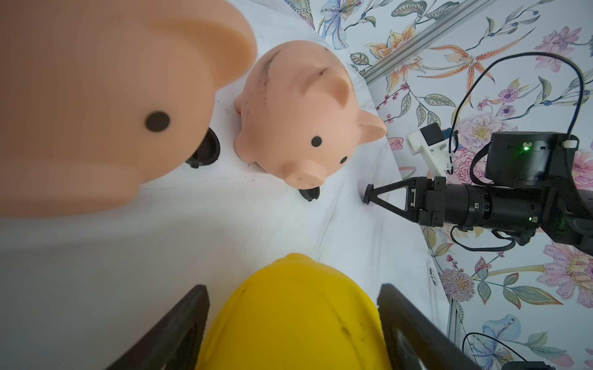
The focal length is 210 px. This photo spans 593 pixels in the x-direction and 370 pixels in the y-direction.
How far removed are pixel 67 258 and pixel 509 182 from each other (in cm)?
40.1

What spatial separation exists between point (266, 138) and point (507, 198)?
0.319m

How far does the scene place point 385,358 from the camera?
0.082 metres

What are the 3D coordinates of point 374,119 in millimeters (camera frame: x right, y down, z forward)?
(61, -44, 159)

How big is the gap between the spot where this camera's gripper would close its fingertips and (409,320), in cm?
4.6

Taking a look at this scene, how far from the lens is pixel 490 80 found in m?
0.576

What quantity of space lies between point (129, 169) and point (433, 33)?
855 mm

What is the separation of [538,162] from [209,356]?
0.357 meters

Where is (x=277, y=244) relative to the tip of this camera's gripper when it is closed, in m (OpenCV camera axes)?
(-0.015, 0.004, 0.093)

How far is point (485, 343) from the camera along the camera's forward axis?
0.592 meters

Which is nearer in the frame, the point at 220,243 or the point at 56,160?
the point at 56,160

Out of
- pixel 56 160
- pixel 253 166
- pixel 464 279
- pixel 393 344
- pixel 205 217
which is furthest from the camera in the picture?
pixel 464 279

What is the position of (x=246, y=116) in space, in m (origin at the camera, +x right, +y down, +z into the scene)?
(-0.038, -0.047, 0.164)

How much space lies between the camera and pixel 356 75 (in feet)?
2.179

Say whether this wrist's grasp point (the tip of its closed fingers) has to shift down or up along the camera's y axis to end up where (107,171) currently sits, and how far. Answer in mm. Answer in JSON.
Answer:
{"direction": "up", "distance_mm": 53}

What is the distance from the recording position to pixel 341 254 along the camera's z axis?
10.26 inches

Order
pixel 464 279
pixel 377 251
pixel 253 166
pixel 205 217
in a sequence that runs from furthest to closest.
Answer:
pixel 464 279 → pixel 377 251 → pixel 253 166 → pixel 205 217

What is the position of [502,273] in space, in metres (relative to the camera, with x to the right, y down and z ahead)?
(0.572, 0.241, 0.569)

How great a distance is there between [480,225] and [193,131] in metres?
0.362

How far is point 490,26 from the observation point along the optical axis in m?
0.574

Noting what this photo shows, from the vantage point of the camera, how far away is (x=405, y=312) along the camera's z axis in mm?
76

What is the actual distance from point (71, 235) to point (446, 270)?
2.727ft

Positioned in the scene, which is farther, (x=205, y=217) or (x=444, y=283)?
(x=444, y=283)

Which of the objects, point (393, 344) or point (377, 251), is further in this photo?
point (377, 251)

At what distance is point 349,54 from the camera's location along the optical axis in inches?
26.23

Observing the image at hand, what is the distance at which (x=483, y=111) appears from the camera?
586 mm

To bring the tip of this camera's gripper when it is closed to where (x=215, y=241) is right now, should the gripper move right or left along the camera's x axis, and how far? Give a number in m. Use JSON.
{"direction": "left", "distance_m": 0.056}
